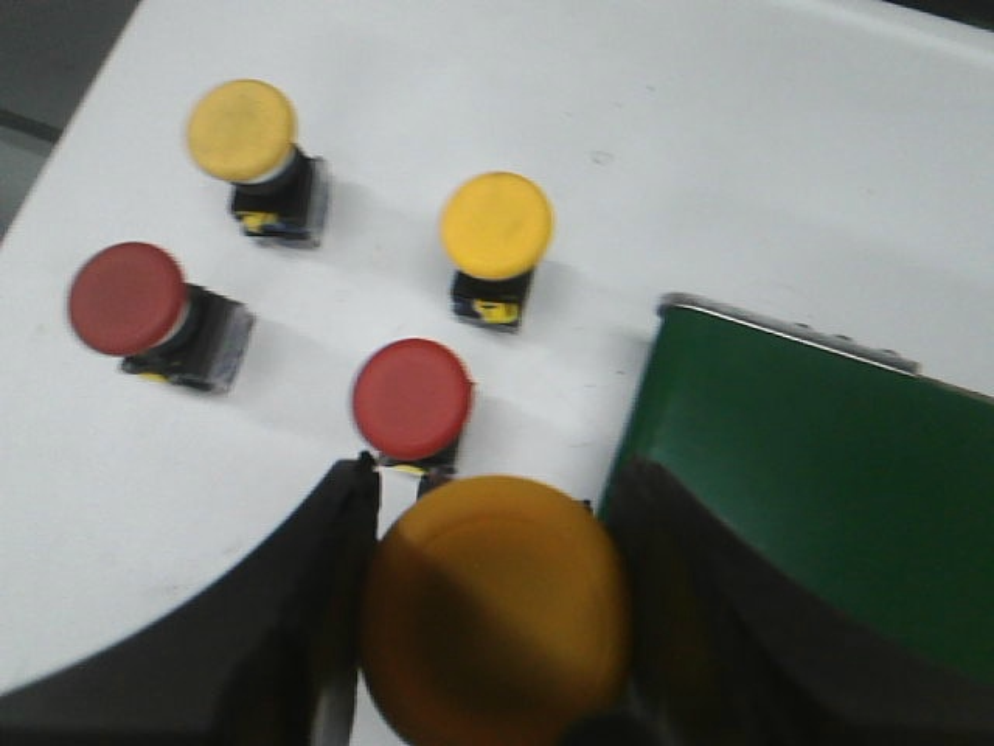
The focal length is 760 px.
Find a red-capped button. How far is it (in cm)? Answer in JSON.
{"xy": [129, 291], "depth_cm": 24.8}
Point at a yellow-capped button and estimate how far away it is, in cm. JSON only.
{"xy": [499, 216], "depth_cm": 25.2}
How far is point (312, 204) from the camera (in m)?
0.309
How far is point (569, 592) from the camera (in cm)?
10.4
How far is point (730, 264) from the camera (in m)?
0.325
